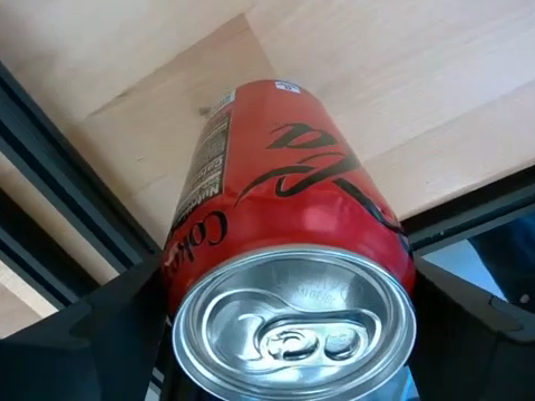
<question>What's the fingertip-to-target distance if the target is the silver can (millimetres)?</question>
<answer>Roughly 35 mm</answer>
